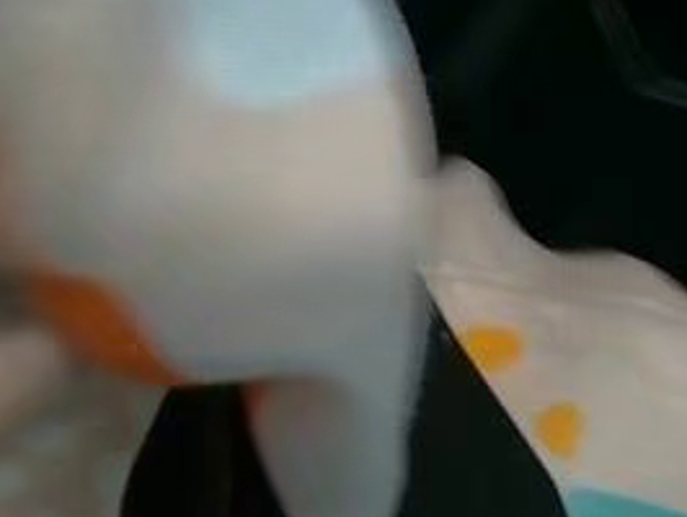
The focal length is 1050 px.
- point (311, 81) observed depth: 64 mm.
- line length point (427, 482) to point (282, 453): 10 mm.
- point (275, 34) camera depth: 63 mm.
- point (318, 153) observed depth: 65 mm.
